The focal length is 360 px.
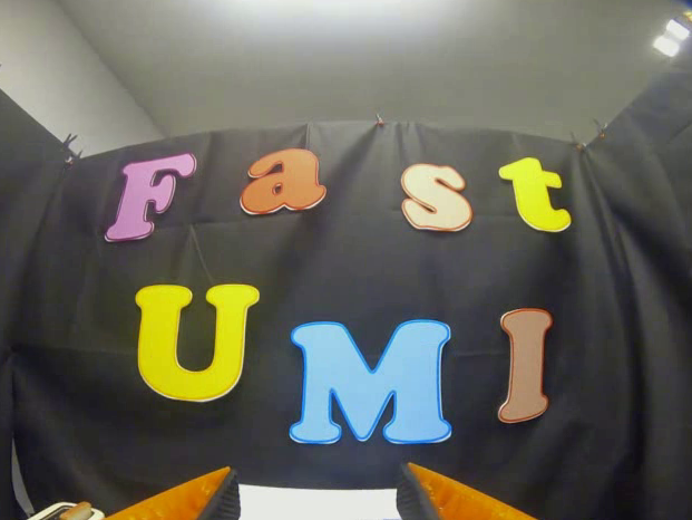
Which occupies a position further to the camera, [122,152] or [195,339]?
[122,152]

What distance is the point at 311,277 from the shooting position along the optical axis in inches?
31.78

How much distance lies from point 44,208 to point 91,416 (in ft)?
2.45

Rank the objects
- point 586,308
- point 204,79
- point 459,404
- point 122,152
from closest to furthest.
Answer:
point 459,404
point 586,308
point 122,152
point 204,79

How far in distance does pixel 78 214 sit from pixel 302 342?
79.2cm

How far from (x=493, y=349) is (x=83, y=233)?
1113 millimetres

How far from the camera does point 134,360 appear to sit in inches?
27.76

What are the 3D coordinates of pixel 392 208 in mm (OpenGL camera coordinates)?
(115, 149, -888)

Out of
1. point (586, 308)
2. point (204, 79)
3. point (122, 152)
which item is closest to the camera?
point (586, 308)

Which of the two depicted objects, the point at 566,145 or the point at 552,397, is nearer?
the point at 552,397

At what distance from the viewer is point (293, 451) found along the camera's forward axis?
0.65m

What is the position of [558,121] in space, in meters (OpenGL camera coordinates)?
(1.429, 1.161, -2.013)

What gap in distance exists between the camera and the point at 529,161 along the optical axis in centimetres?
99.8

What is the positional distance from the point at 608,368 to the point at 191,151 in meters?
1.33

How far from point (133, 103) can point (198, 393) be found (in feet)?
7.25

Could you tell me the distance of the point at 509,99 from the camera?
195.0cm

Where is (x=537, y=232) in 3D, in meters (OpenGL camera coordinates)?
(0.503, 0.104, -0.875)

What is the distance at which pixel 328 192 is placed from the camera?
0.91m

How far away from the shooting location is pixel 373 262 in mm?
820

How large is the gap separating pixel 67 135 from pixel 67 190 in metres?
0.41

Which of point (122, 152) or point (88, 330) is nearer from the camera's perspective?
point (88, 330)

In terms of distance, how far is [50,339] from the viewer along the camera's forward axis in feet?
2.28

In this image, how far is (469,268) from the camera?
816 millimetres
